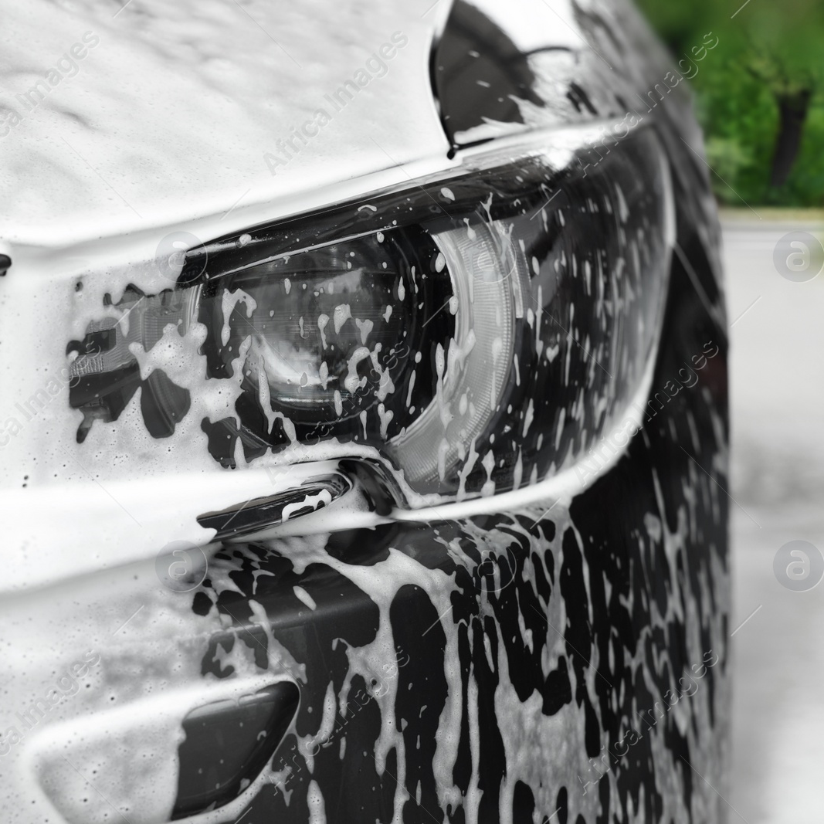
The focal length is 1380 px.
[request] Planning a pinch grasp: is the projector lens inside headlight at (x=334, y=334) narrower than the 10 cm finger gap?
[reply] no
